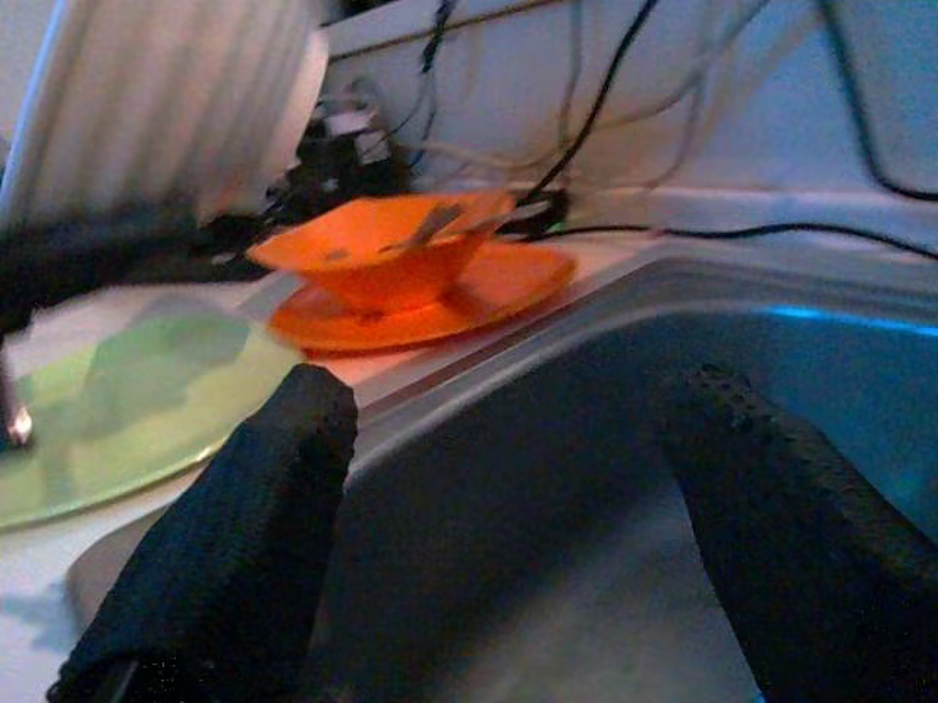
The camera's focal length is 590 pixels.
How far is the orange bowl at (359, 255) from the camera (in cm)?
42.4
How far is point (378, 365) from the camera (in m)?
0.366
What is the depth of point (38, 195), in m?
0.151
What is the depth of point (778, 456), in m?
0.073
